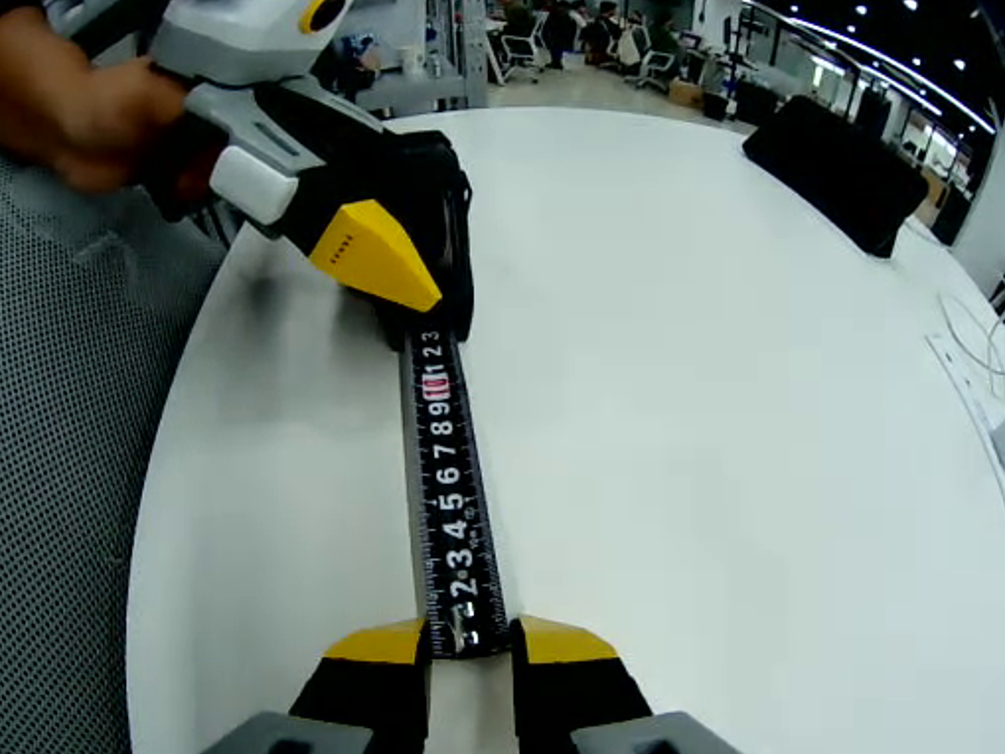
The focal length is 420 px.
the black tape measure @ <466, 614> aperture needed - 2.3 centimetres
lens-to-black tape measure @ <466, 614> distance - 11.6 centimetres
